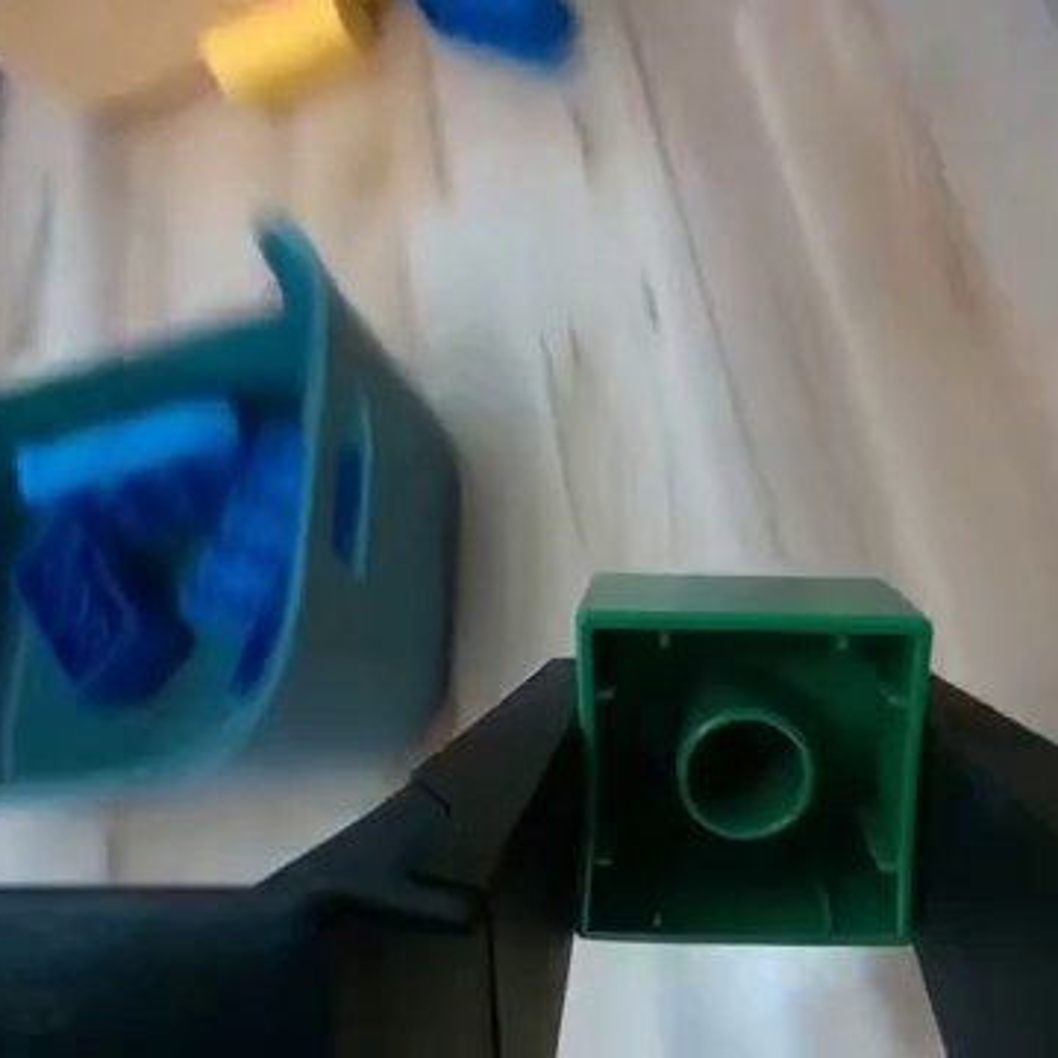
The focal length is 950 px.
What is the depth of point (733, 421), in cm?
26.7
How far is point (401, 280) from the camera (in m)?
0.33
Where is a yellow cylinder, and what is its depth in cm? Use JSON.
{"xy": [260, 54], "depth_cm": 37.1}
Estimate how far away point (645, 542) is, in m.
0.27
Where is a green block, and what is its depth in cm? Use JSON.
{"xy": [747, 674], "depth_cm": 8.9}
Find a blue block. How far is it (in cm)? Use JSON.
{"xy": [180, 430], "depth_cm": 29.1}
